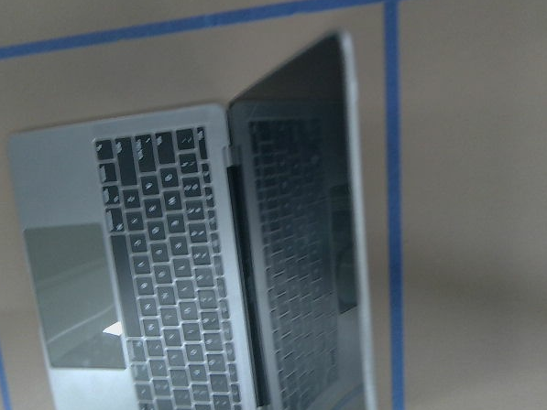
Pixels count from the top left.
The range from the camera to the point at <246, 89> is thirty-four centimetres.
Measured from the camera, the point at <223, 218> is thirty-four centimetres away.
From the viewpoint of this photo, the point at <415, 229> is thirty-four centimetres away.
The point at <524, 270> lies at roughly thirty-three centimetres from the camera.
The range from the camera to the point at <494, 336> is thirty-four centimetres.
